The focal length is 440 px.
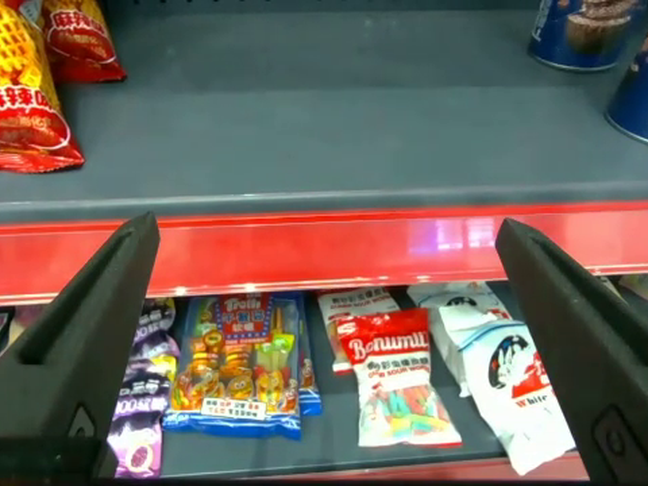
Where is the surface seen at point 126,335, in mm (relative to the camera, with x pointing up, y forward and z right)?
(-21, 97, -45)

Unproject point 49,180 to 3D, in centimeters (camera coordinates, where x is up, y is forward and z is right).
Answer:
(3.1, 20.8, -13.5)

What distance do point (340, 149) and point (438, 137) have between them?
0.06 m

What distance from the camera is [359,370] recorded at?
52.7 centimetres

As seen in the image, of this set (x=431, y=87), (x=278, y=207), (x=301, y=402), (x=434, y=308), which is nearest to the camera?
(x=278, y=207)

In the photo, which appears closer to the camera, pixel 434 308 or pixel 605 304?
pixel 605 304

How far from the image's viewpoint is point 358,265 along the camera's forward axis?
20.7 cm

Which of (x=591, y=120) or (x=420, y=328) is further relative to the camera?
(x=420, y=328)

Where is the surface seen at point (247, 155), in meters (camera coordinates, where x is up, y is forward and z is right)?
(0.045, 0.229, -0.040)

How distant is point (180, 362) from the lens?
0.51m

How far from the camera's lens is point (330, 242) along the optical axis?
20.2cm

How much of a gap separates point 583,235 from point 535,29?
20.7cm

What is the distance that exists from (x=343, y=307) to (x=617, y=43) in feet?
1.29

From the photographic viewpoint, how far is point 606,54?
0.32 metres

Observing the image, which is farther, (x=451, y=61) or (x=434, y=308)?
(x=434, y=308)

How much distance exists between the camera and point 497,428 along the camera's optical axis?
0.50m

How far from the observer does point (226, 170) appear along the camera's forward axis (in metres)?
0.22

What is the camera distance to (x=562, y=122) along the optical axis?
27.4 cm

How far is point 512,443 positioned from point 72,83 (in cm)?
53.0

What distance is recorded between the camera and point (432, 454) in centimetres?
48.7

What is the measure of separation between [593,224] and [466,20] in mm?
263

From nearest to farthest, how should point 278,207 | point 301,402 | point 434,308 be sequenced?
point 278,207 < point 301,402 < point 434,308

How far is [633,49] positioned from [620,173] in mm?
192
